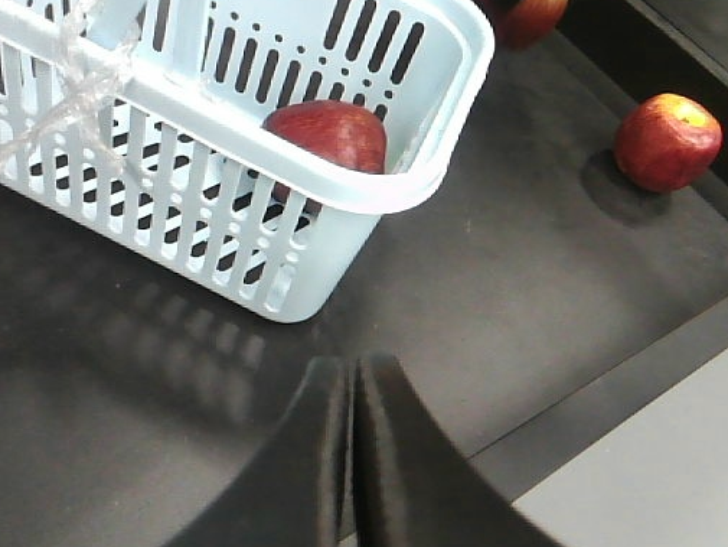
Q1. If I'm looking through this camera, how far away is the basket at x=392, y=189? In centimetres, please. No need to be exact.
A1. Estimated at 30 centimetres.

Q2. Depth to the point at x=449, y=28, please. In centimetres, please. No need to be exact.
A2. The point at x=449, y=28 sits about 41 centimetres away.

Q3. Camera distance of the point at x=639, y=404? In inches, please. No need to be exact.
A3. That's 15 inches.

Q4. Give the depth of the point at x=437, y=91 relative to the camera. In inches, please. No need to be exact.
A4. The depth is 17 inches.

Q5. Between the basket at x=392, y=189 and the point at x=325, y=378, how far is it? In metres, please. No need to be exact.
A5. My estimate is 0.20 metres.

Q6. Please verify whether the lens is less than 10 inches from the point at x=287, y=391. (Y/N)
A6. N

